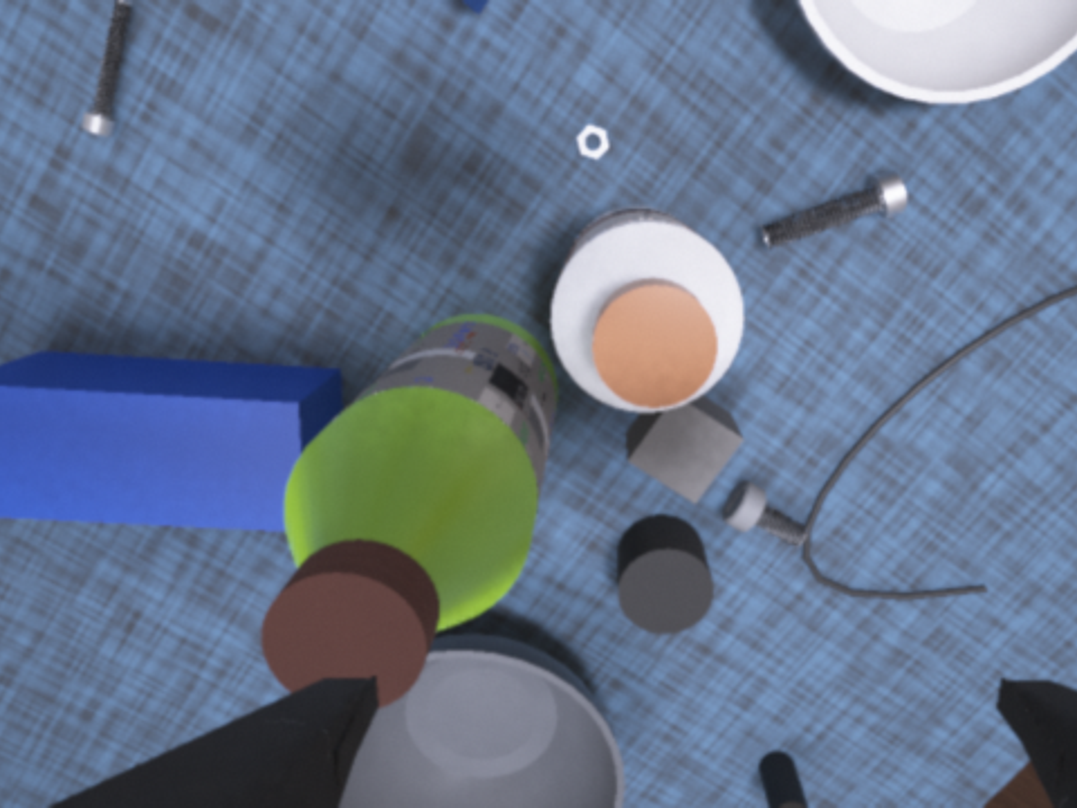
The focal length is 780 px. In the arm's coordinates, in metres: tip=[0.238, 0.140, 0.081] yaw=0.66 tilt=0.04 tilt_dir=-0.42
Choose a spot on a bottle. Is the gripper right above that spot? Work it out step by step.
Bottle: pixel (649, 315)
Spot straight below the gripper: (642, 405)
Error right in the picture: about 0.000 m
Error up in the picture: about 0.031 m
Picture right, in the arm's axes = (cos(yaw), sin(yaw)) = (cos(0.66), sin(0.66)) = (0.790, 0.613)
Picture up, in the arm's axes = (-sin(yaw), cos(yaw)) = (-0.613, 0.790)
Move = error right * picture right + error up * picture up = 0.000 * (0.790, 0.613) + 0.031 * (-0.613, 0.790) = (-0.019, 0.024) m
Target = tip + move = (0.238, 0.140) + (-0.019, 0.024) = (0.219, 0.164) m
Length of the move = sqrt((-0.019)^2 + 0.024^2) = 0.031 m
Lined up (within 0.02 m)? 0.031 >= 0.02, so no
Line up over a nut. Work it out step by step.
Nut: pixel (582, 144)
Spot straight below the gripper: (642, 405)
Error right in the picture: about -0.018 m
Error up in the picture: about 0.071 m
Picture right, in the arm's axes = (cos(yaw), sin(yaw)) = (cos(0.66), sin(0.66)) = (0.790, 0.613)
Picture up, in the arm's axes = (-sin(yaw), cos(yaw)) = (-0.613, 0.790)
Move = error right * picture right + error up * picture up = -0.018 * (0.790, 0.613) + 0.071 * (-0.613, 0.790) = (-0.058, 0.045) m
Target = tip + move = (0.238, 0.140) + (-0.058, 0.045) = (0.180, 0.185) m
Length of the move = sqrt((-0.058)^2 + 0.045^2) = 0.073 m
Lined up already (within 0.02 m)? 0.073 >= 0.02, so no
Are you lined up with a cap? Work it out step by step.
Cap: pixel (663, 575)
Spot straight below the gripper: (642, 405)
Error right in the picture: about 0.012 m
Error up in the picture: about -0.084 m
Picture right, in the arm's axes = (cos(yaw), sin(yaw)) = (cos(0.66), sin(0.66)) = (0.790, 0.613)
Picture up, in the arm's axes = (-sin(yaw), cos(yaw)) = (-0.613, 0.790)
Move = error right * picture right + error up * picture up = 0.012 * (0.790, 0.613) + (-0.084) * (-0.613, 0.790) = (0.061, -0.059) m
Target = tip + move = (0.238, 0.140) + (0.061, -0.059) = (0.299, 0.081) m
Length of the move = sqrt(0.061^2 + (-0.059)^2) = 0.085 m
Lined up (within 0.02 m)? 0.085 >= 0.02, so no
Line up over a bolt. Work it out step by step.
Bolt: pixel (752, 510)
Spot straight below the gripper: (642, 405)
Error right in the picture: about 0.046 m
Error up in the picture: about -0.063 m
Picture right, in the arm's axes = (cos(yaw), sin(yaw)) = (cos(0.66), sin(0.66)) = (0.790, 0.613)
Picture up, in the arm's axes = (-sin(yaw), cos(yaw)) = (-0.613, 0.790)
Move = error right * picture right + error up * picture up = 0.046 * (0.790, 0.613) + (-0.063) * (-0.613, 0.790) = (0.075, -0.022) m
Target = tip + move = (0.238, 0.140) + (0.075, -0.022) = (0.313, 0.118) m
Length of the move = sqrt(0.075^2 + (-0.022)^2) = 0.078 m
Lined up already (within 0.02 m)? 0.078 >= 0.02, so no
